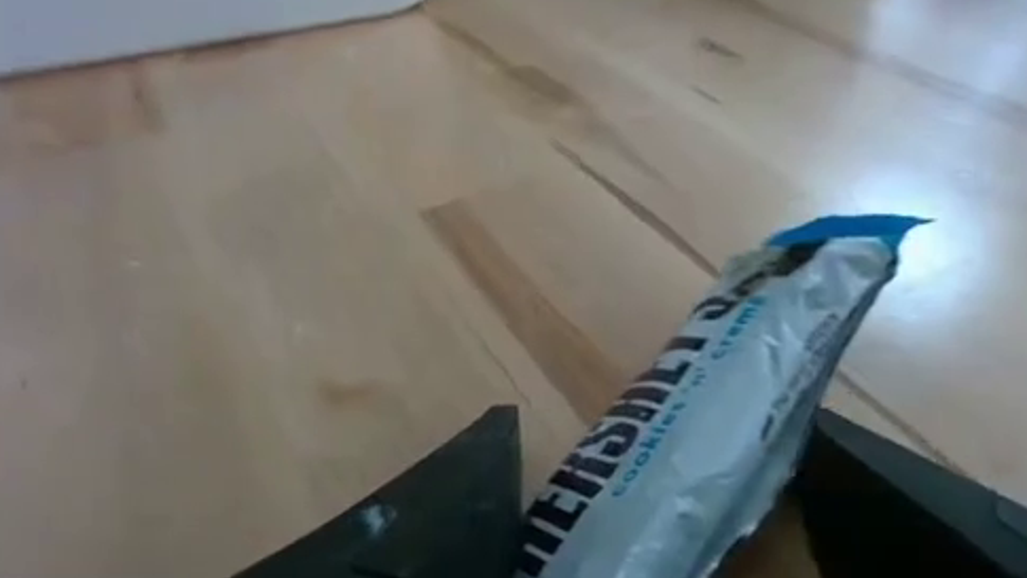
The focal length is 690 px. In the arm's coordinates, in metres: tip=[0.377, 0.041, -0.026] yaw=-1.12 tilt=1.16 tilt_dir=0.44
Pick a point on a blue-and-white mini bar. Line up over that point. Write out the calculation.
Blue-and-white mini bar: at (725, 449)
Going straight down, the gripper lands at: (676, 446)
Error right in the image ≈ 0.003 m
Error up in the image ≈ -0.016 m
Image right, in the arm's axes = (cos(yaw), sin(yaw)) = (cos(-1.12), sin(-1.12)) = (0.436, -0.900)
Image up, in the arm's axes = (-sin(yaw), cos(yaw)) = (0.900, 0.436)
Move = error right × image right + error up × image up = 0.003 × (0.436, -0.900) + (-0.016) × (0.900, 0.436) = (-0.013, -0.010) m
Target = tip + move = (0.377, 0.041) + (-0.013, -0.010) = (0.364, 0.031) m
Length of the move = √((-0.013)² + (-0.010)²) = 0.016 m
Lined up before moving (within 0.02 m)? 0.016 < 0.02, so yes
